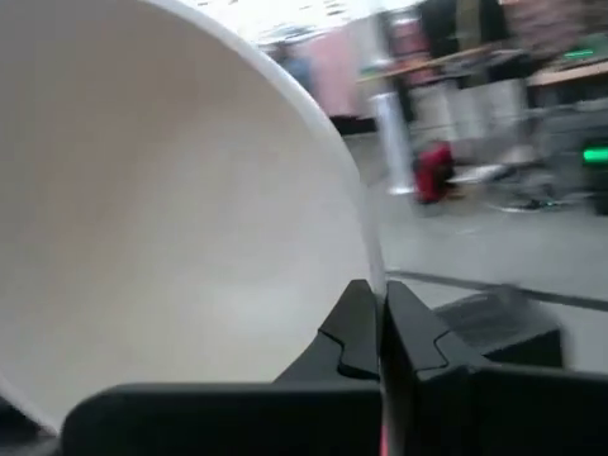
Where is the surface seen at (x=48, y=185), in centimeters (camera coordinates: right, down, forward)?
(-9.3, -1.5, 15.3)

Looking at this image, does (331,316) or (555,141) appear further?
(555,141)

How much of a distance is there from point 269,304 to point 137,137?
0.078 metres

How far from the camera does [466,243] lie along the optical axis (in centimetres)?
224.2

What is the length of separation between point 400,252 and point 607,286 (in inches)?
41.18

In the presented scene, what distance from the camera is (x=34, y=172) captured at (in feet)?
0.493

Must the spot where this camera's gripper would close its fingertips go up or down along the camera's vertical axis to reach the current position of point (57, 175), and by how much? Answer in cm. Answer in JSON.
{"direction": "up", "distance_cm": 3.8}

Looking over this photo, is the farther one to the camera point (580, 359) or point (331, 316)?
point (580, 359)

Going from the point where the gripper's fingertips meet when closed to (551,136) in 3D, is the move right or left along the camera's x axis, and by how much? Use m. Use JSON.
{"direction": "right", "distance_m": 1.336}

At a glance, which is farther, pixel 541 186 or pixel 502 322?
pixel 541 186

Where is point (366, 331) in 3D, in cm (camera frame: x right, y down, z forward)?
(1.1, 1.9, 7.3)

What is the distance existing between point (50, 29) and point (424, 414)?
0.463ft

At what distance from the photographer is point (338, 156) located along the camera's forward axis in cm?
9.1

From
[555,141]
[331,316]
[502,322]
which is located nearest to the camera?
[331,316]

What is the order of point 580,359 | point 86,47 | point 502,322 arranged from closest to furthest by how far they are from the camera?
point 86,47
point 502,322
point 580,359

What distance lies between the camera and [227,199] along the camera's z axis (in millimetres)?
155

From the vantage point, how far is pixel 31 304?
5.97 inches

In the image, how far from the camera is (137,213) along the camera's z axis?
6.40 inches

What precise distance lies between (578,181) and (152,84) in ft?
8.199

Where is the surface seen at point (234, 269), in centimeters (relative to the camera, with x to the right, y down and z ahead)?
(-2.6, 1.6, 15.9)

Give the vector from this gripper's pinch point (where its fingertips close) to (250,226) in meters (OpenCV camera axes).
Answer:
(-0.036, -0.020, 0.045)

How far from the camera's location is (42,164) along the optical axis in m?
0.150

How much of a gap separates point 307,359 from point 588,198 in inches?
97.70

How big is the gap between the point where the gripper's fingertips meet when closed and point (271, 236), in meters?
0.052

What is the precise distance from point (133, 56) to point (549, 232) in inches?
92.87

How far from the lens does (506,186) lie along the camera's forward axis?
8.619 ft

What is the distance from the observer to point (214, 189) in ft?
0.509
